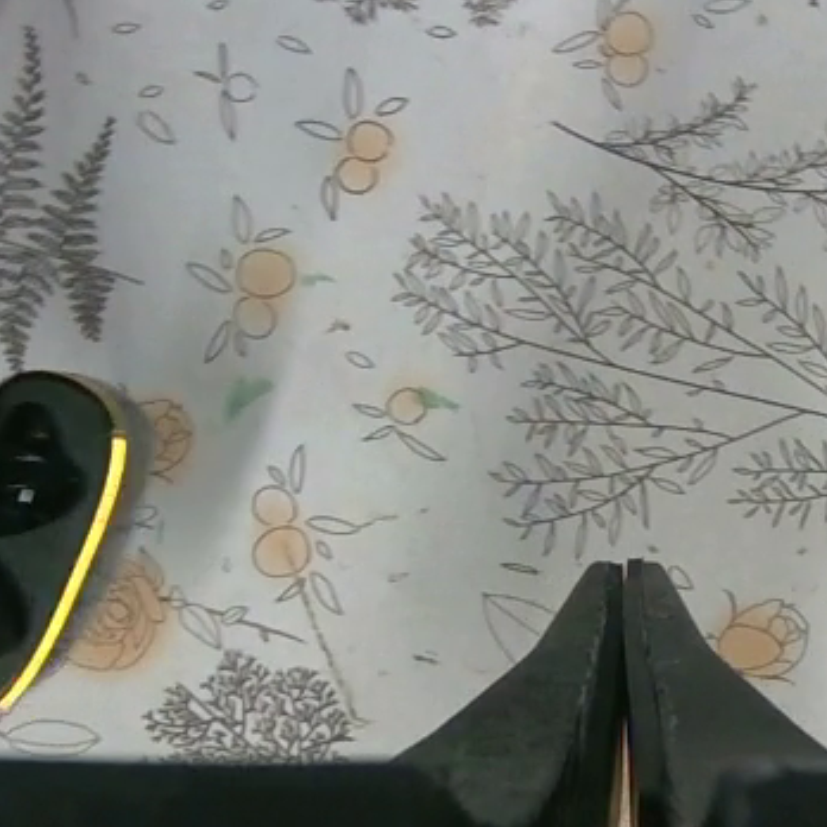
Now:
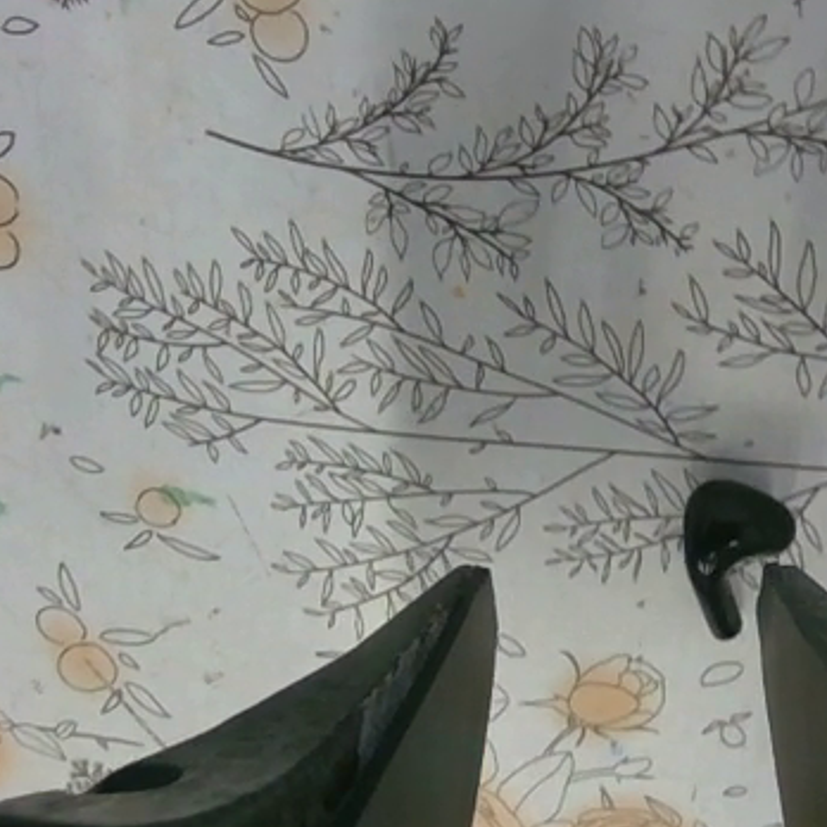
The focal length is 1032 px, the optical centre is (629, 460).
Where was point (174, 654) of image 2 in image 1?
[369, 549]
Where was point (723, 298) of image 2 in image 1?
out of view
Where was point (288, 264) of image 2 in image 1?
[583, 225]
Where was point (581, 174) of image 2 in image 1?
[818, 195]
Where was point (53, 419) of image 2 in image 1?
[346, 317]
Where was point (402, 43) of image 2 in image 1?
[711, 89]
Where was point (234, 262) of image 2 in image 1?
[541, 216]
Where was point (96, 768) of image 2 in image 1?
[247, 663]
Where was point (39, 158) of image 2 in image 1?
[419, 119]
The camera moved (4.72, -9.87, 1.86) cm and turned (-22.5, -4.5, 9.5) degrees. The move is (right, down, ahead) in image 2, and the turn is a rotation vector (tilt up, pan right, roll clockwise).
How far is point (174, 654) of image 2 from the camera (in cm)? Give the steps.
Same point in image 1: (369, 549)
Lens distortion: small
Corrected for the turn = (369, 549) rotated by (22.5, 4.5, -9.5) degrees = (431, 174)
Disparity in y = 174 - 654 = -480 px
Pixels from centre = 174 - 460 = -286 px
Depth = (focal length * move down - pixels from centre * move ahead) / disparity = (1032 * (-9.87) - (-286) * 1.86) / (-480) = (-10185.84 - (-531.96)) / (-480) = -9653.88 / (-480) = 20.1 cm
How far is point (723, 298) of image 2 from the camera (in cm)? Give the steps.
Same point in image 1: out of view, so can't triangulate
Depth by eye ~ 16.4 cm
